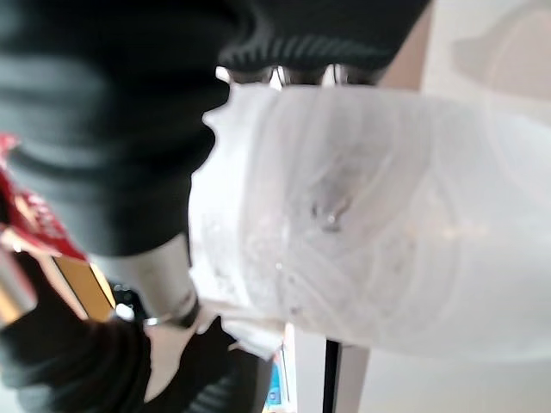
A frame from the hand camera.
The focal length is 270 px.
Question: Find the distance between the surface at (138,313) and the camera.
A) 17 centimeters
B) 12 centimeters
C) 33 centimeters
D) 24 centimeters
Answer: B

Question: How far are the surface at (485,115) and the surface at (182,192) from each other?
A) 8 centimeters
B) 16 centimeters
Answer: B

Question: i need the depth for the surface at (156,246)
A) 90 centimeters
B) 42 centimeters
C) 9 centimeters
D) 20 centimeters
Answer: C

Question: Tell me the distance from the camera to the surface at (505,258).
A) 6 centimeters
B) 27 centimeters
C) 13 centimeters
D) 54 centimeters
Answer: C

